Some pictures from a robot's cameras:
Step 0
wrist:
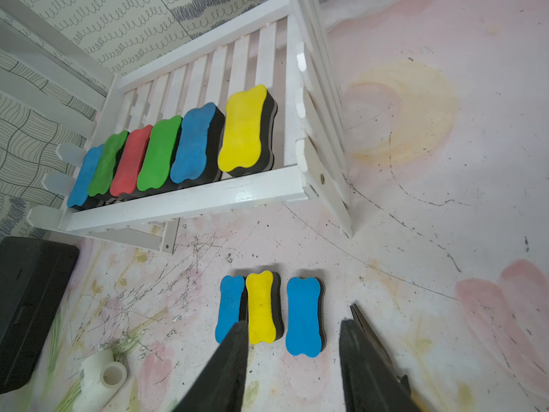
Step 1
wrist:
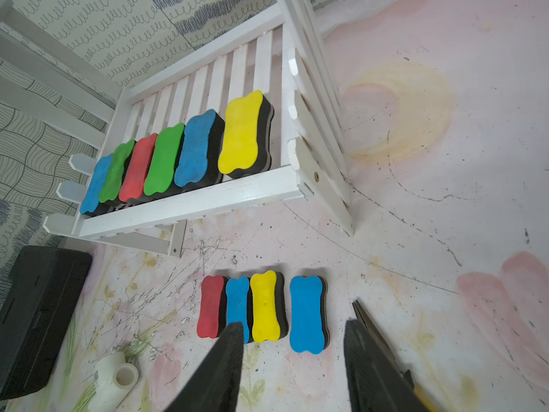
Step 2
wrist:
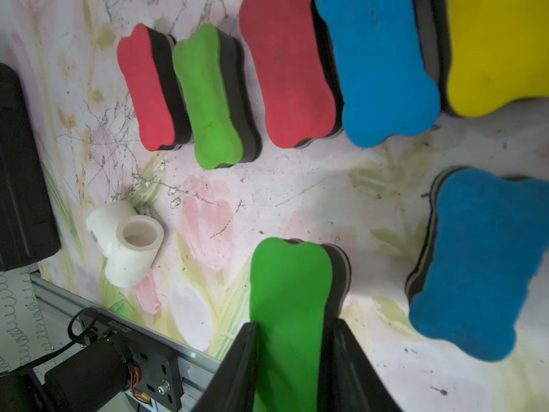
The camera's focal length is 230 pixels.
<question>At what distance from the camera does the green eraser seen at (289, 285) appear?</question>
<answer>8.9 centimeters</answer>
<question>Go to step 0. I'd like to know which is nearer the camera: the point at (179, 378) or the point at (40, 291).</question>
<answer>the point at (179, 378)</answer>
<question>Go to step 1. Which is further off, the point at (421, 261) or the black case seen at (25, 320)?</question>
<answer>the black case seen at (25, 320)</answer>
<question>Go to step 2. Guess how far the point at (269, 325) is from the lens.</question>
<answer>9.1 centimeters</answer>
